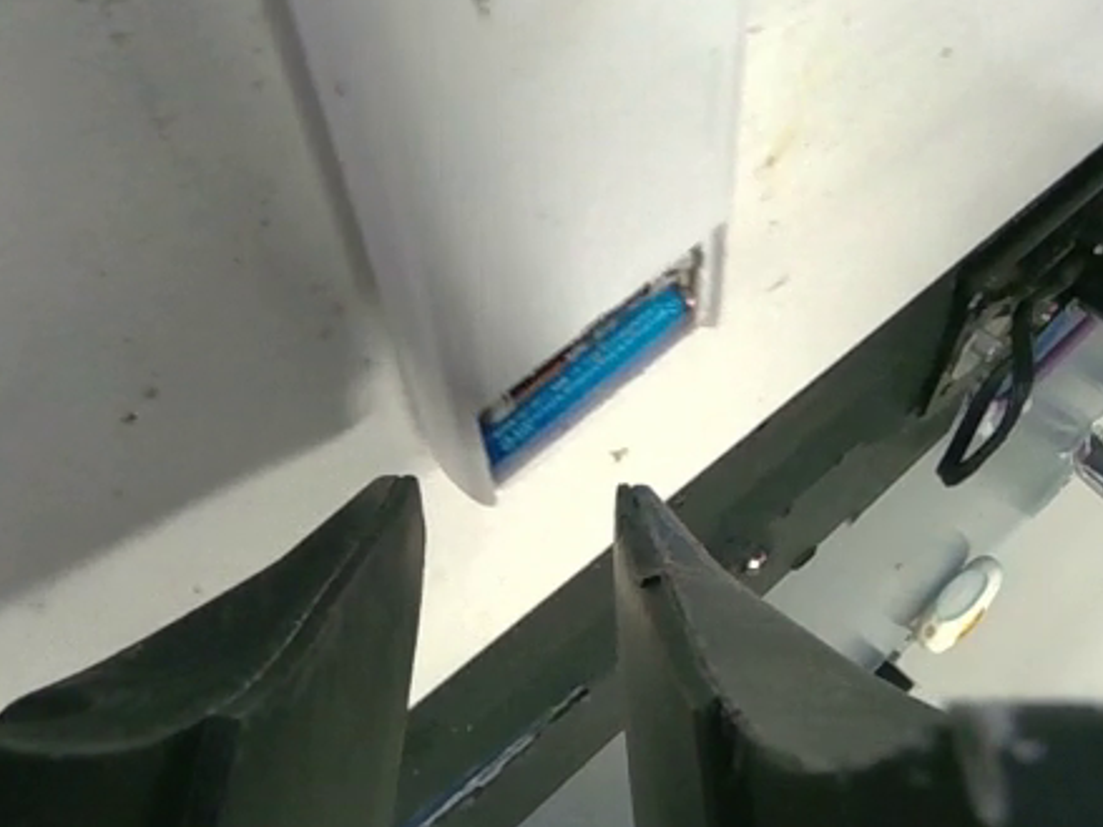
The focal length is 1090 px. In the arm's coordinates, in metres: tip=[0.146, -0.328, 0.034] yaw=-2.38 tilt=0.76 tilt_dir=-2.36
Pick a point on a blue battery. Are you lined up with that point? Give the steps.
Blue battery: at (503, 436)
Where the gripper would land if lowered straight down: (467, 453)
Offset right in the picture ~ 0.008 m
Offset up in the picture ~ -0.003 m
Picture right, in the arm's axes = (cos(yaw), sin(yaw)) = (cos(-2.38), sin(-2.38)) = (-0.724, -0.690)
Picture up, in the arm's axes = (-sin(yaw), cos(yaw)) = (0.690, -0.724)
Move = offset right * picture right + offset up * picture up = 0.008 * (-0.724, -0.690) + (-0.003) * (0.690, -0.724) = (-0.008, -0.003) m
Target = tip + move = (0.146, -0.328) + (-0.008, -0.003) = (0.138, -0.331) m
Distance to move = sqrt((-0.008)**2 + (-0.003)**2) = 0.009 m
Lined up (within 0.02 m)? 0.009 < 0.02, so yes
